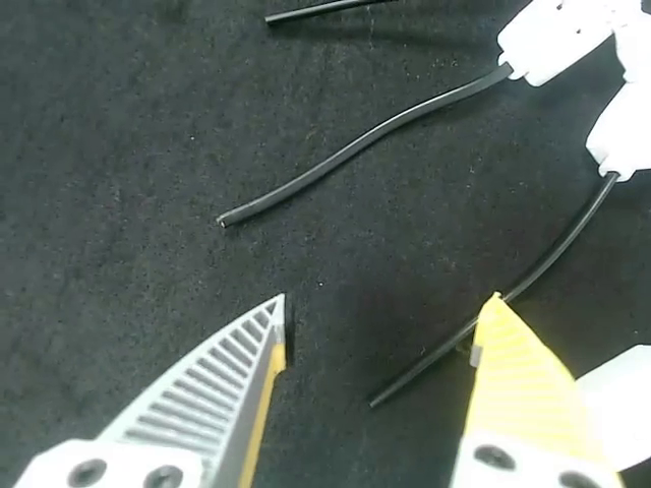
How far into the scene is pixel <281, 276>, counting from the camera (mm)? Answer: 174 mm.
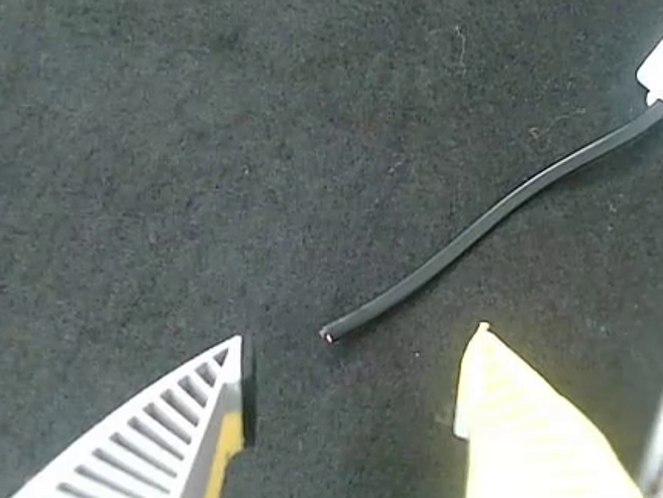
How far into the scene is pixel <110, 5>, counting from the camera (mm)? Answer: 227 mm.
